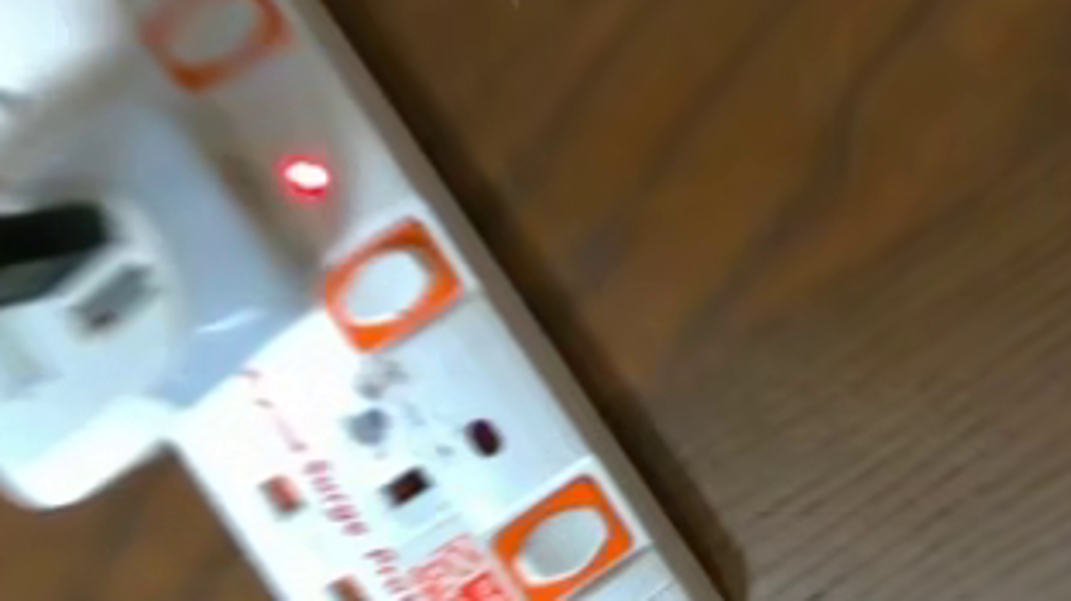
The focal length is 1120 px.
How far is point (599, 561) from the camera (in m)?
0.191
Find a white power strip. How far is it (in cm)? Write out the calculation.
Position in the image: (245, 173)
Opposite edges: (40, 503), (461, 219)
Span in pixels = √((461 - 40)² + (503 - 219)²) = 508 px
Real span ≈ 8.4 cm
Distance from the camera = focal length × real span / span in pixels = 1120 × 8.4 / 508 = 18.5 cm
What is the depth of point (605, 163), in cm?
20.2
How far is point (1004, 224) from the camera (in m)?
0.187
